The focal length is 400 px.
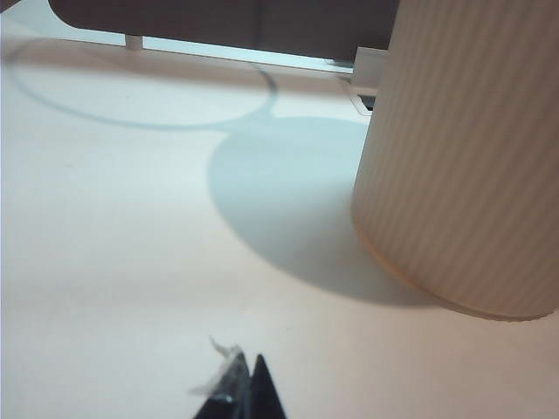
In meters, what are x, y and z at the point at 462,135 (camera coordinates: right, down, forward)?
(0.098, -0.042, 0.222)

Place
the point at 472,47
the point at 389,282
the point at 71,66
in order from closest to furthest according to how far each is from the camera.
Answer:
the point at 472,47 < the point at 389,282 < the point at 71,66

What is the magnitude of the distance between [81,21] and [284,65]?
0.284 m

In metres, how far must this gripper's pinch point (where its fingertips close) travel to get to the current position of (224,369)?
0.133

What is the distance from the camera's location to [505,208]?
0.736ft

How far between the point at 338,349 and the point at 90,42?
0.548 meters

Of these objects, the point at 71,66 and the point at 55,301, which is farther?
the point at 71,66

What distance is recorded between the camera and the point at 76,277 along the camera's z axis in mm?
249

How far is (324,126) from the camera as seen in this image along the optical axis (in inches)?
18.59

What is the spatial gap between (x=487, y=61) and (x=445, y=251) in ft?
0.388

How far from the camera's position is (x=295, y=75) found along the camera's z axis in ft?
1.953

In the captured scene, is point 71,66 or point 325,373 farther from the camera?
point 71,66

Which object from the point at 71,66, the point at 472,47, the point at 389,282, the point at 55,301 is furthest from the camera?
the point at 71,66

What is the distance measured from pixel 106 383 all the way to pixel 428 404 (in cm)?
17.1

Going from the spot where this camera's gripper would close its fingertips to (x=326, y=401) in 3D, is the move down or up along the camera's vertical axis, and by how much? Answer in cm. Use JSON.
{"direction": "down", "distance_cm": 6.3}

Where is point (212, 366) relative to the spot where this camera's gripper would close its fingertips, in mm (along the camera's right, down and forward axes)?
(-31, 47, 122)

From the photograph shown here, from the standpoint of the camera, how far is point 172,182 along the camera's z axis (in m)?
0.339

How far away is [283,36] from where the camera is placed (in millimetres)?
578

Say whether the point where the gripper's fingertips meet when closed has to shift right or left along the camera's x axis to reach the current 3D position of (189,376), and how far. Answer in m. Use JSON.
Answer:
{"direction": "left", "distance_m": 0.042}

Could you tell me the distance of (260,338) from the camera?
235mm

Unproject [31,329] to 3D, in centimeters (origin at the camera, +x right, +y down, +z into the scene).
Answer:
(-13.9, 6.5, 21.8)

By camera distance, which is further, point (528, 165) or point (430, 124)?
point (430, 124)

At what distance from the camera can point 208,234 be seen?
0.297 meters

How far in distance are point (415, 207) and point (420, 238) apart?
0.074 feet

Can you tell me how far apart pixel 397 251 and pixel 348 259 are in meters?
0.036

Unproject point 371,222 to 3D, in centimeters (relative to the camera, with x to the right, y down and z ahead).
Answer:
(6.6, 0.9, 30.9)

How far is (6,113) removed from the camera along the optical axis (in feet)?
1.253
